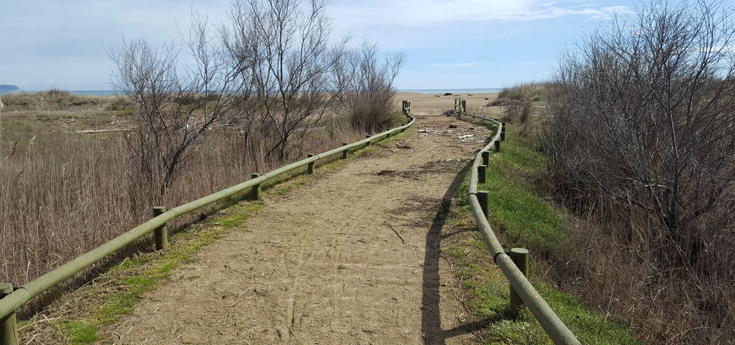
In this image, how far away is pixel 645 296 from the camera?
5.71 meters

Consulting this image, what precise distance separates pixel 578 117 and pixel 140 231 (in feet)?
31.2

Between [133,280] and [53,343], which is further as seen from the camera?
[133,280]

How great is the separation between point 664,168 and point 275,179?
681 centimetres

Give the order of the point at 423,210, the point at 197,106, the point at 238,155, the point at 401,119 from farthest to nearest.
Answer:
the point at 401,119
the point at 238,155
the point at 197,106
the point at 423,210

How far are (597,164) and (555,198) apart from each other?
1698 mm

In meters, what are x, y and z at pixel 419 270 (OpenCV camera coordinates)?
(0.55, 1.03, 5.50)

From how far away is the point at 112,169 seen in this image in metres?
7.77

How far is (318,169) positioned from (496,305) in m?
7.57

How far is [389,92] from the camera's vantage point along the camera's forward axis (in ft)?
81.1

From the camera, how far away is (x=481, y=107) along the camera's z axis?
36.6m

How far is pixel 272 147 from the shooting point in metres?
13.1

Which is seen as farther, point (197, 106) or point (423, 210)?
point (197, 106)

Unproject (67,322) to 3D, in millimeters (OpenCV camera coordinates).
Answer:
(-2419, 1210, 4207)

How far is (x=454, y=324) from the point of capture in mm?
4273

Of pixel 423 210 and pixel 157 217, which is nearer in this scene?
pixel 157 217

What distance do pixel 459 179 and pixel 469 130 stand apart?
10614mm

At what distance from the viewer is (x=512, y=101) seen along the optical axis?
29.3m

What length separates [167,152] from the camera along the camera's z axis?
8.88 metres

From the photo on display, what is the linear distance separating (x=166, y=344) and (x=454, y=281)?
8.88 feet

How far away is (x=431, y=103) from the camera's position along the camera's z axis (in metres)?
46.2

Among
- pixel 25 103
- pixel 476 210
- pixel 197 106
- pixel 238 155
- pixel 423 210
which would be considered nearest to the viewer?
pixel 476 210

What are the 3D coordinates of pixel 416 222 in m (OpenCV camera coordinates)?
(0.68, 0.70, 7.34)
